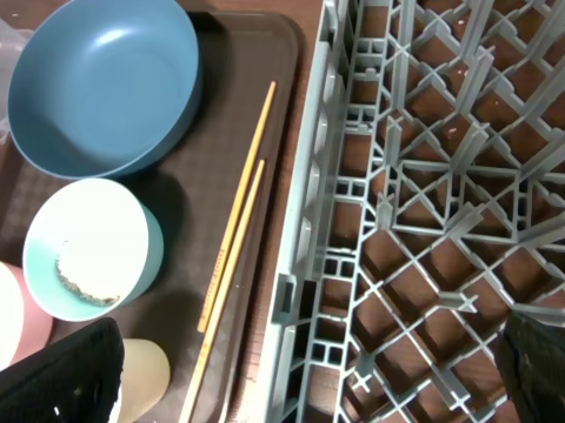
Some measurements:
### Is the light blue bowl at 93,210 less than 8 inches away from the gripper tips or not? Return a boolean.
False

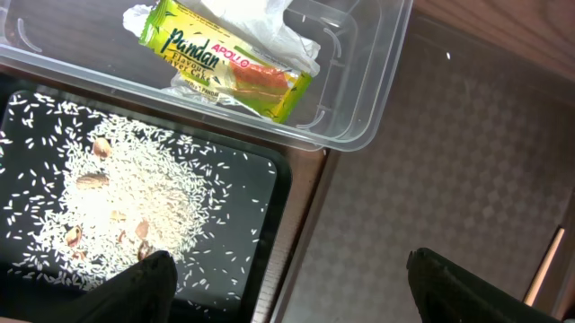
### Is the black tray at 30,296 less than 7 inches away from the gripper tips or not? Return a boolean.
False

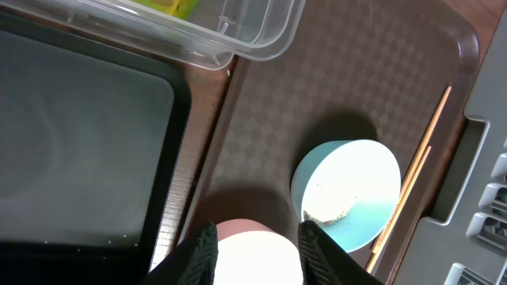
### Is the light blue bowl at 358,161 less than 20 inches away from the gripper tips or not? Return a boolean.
True

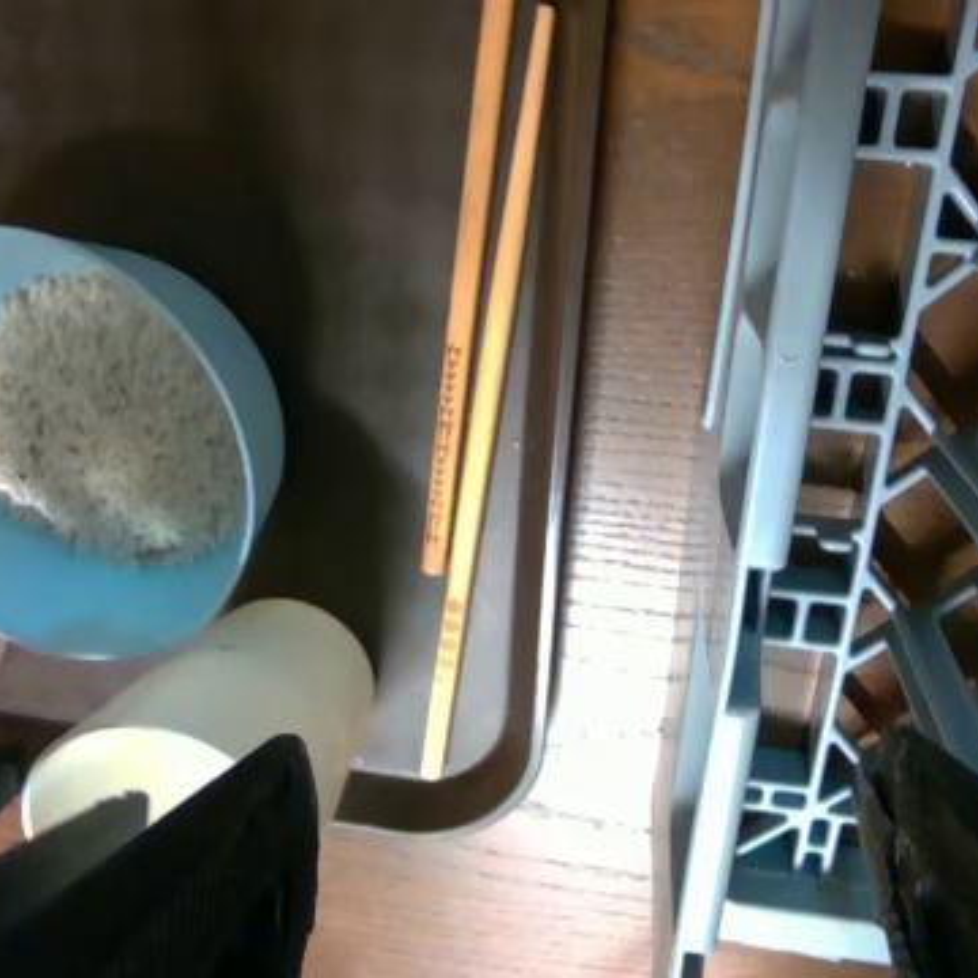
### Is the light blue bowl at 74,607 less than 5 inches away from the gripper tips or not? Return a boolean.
False

